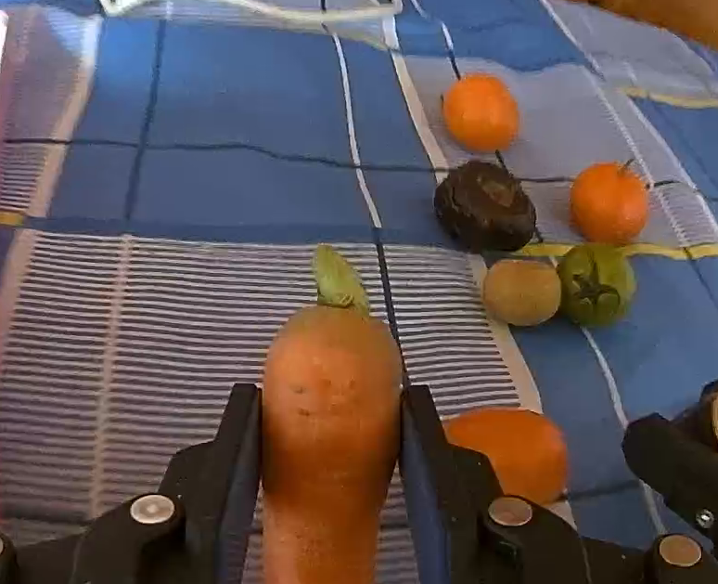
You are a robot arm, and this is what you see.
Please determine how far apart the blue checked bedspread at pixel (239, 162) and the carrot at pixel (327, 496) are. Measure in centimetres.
15.4
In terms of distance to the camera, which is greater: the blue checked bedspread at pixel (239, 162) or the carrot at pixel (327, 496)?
blue checked bedspread
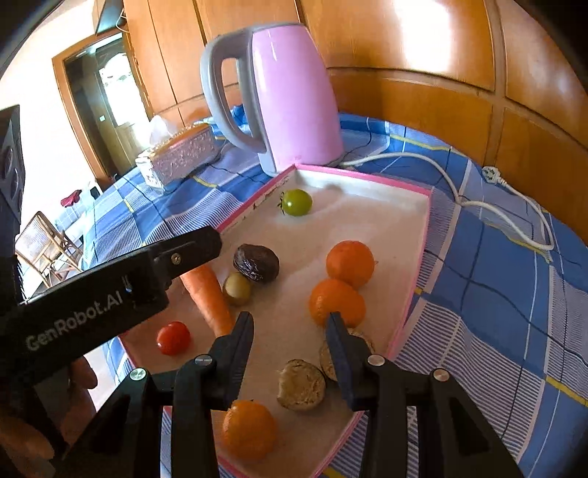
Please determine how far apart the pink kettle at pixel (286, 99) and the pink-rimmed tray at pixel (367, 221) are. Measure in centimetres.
18.2
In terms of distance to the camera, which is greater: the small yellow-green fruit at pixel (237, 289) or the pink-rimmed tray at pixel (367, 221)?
pink-rimmed tray
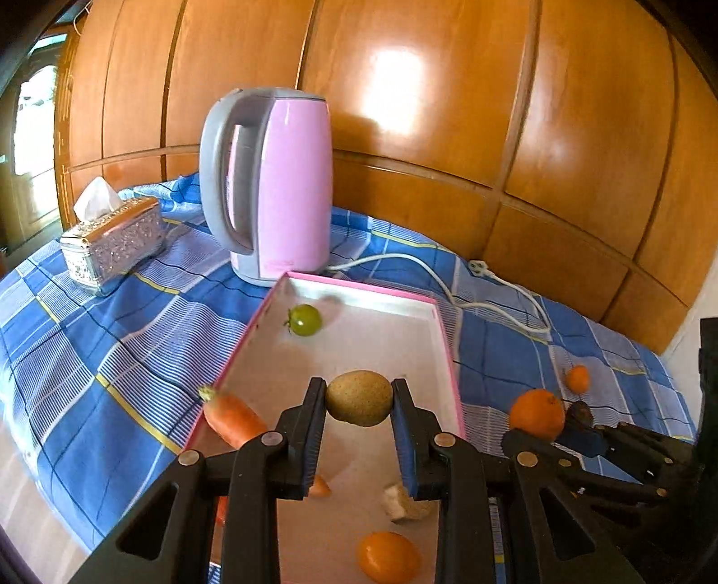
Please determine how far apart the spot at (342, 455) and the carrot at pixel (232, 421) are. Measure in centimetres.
8.2
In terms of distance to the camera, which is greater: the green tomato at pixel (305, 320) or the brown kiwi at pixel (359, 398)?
green tomato
